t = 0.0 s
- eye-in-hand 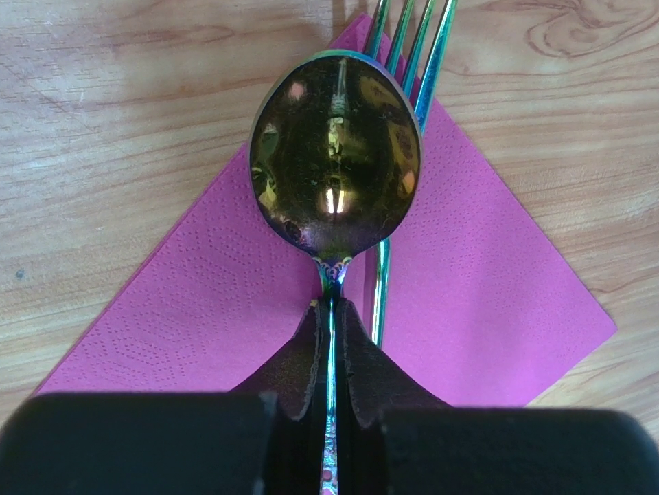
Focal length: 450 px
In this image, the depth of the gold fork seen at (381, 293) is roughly 15.7cm.
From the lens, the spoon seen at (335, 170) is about 10.6cm away.
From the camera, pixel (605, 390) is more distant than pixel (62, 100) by 15.3cm.
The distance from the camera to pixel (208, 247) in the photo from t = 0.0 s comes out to 12.9cm.
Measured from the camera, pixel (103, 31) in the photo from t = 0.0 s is 9.5cm away.
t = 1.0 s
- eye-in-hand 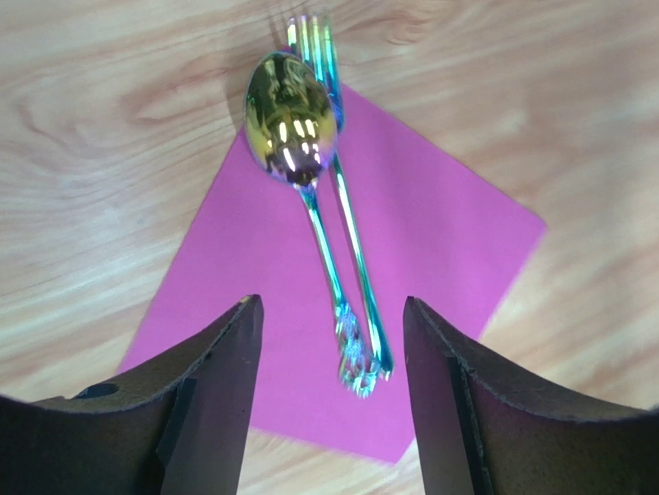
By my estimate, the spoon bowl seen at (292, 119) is 18.3cm from the camera.
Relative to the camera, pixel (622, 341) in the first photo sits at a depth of 22.7cm.
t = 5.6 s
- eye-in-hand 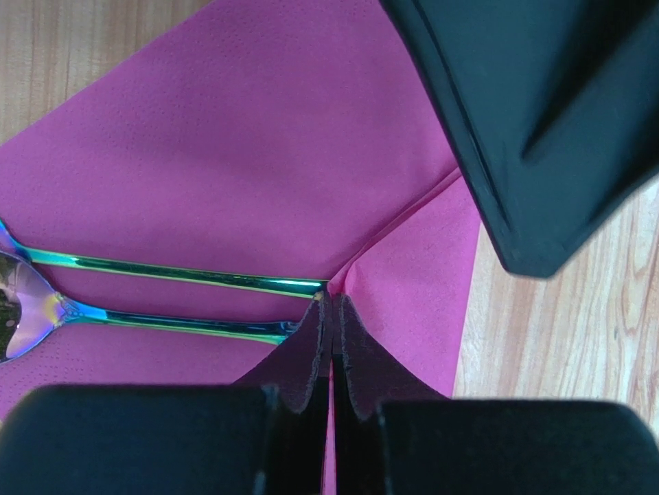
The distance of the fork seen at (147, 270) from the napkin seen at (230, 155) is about 4.9cm.
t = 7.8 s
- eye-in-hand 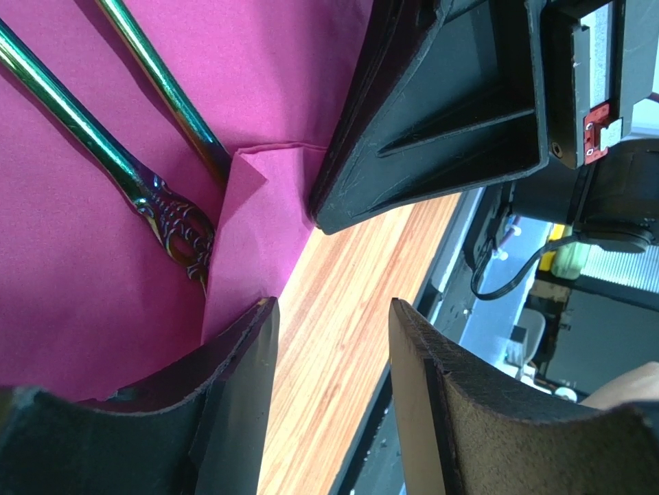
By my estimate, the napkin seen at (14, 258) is 8.7cm from the camera.
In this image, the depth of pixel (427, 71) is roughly 12.9cm.
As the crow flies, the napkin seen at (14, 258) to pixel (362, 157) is 9.7cm.
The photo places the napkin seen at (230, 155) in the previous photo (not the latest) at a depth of 15.6cm.
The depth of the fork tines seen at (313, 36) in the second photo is 21.4cm.
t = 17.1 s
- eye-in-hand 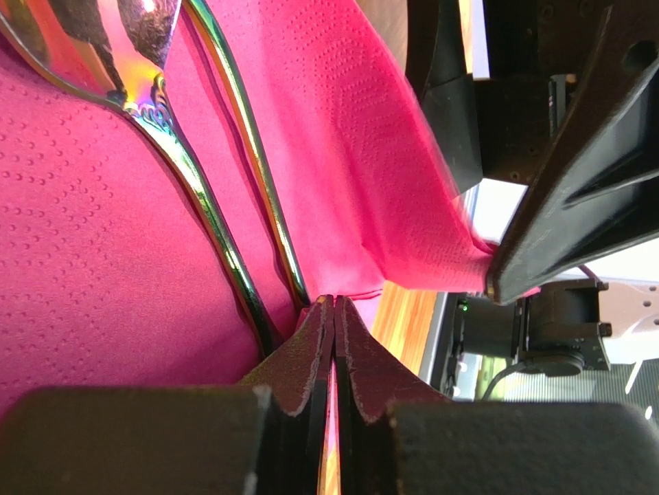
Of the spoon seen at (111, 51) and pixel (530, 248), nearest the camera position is the spoon seen at (111, 51).
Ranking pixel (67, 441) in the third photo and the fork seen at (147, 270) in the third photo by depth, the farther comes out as the fork seen at (147, 270) in the third photo.
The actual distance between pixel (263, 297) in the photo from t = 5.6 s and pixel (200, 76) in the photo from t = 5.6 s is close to 7.9cm.
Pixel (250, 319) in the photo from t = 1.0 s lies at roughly 12.6cm from the camera.
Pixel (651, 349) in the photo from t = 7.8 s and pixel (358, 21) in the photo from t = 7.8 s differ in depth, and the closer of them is pixel (358, 21) in the photo from t = 7.8 s.
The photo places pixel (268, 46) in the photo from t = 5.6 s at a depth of 15.4cm.
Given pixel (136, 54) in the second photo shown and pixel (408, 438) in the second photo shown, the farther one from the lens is pixel (408, 438) in the second photo shown.
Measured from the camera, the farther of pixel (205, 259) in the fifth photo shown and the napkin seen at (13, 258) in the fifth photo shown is pixel (205, 259) in the fifth photo shown.
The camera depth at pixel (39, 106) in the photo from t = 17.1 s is 6.3cm.
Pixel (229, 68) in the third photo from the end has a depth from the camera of 15.3cm.
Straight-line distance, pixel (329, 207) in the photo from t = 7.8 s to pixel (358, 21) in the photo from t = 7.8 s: 7.1cm.
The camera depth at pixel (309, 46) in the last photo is 11.9cm.
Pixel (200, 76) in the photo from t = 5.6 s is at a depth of 15.2cm.
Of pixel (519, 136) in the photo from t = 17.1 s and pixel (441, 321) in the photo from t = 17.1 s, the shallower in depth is pixel (519, 136) in the photo from t = 17.1 s.
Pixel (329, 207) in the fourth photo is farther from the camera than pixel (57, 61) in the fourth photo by 7.1cm.
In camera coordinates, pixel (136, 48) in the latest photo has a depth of 7.3cm.
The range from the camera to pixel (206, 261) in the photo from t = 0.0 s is 13.2cm.
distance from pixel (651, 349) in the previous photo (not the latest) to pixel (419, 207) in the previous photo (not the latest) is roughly 430.6cm
